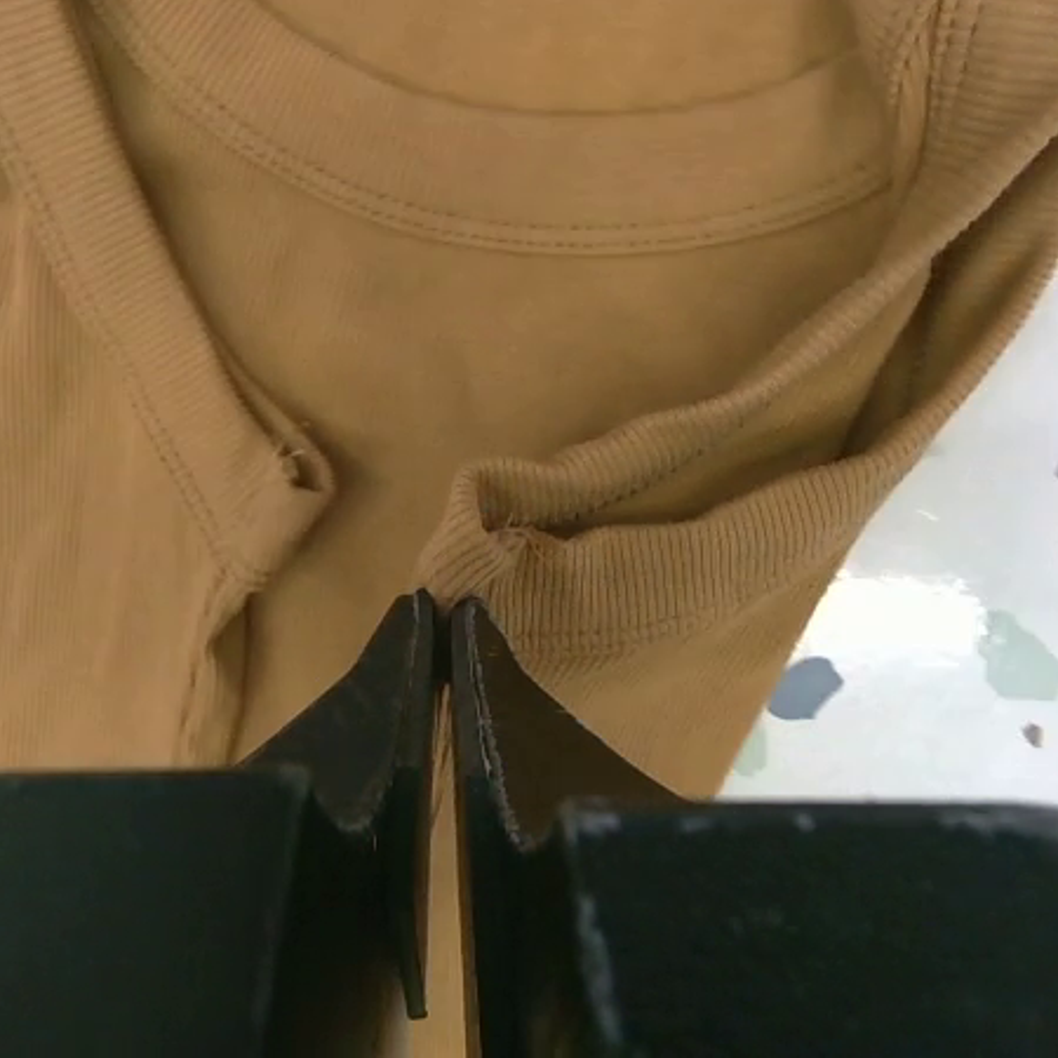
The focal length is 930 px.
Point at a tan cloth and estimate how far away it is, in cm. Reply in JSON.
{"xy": [544, 271], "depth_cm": 17.0}
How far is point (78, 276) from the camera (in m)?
0.168
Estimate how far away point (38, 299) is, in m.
0.172
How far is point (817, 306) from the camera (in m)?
0.167
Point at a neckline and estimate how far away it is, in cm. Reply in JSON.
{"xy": [758, 163], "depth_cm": 16.1}
